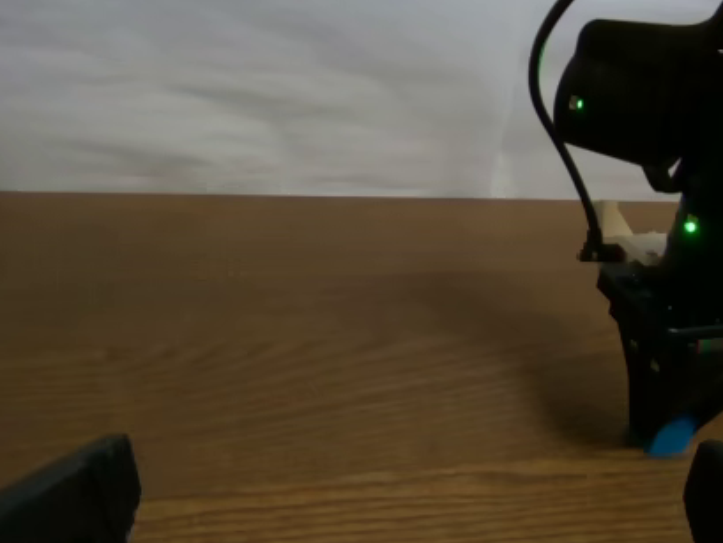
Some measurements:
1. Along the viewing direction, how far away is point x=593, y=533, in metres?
0.293
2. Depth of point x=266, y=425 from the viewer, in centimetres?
34.8
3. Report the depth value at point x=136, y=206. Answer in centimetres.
59.5
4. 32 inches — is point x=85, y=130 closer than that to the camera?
Yes
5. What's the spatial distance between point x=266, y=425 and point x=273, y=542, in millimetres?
77
